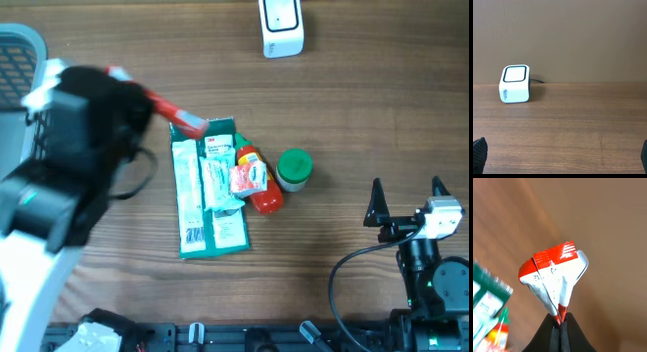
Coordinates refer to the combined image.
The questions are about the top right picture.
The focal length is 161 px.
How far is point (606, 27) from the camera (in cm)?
54.4
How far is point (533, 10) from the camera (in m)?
0.528
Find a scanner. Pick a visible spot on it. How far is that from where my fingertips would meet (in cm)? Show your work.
Where the fingertips would meet: pixel (563, 147), depth ≈ 9.5 cm
Scanner: pixel (515, 84), depth ≈ 49.6 cm
Forward = object depth - fingertip depth = 49.6 - 9.5 = 40.1 cm
Right of the fingertips ≈ -15.2 cm
Down from the fingertips ≈ -4.6 cm
Distance = √(forward² + right² + down²) = √(40.1² + (-15.2)² + (-4.6)²) = 43.1 cm
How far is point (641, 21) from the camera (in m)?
0.530
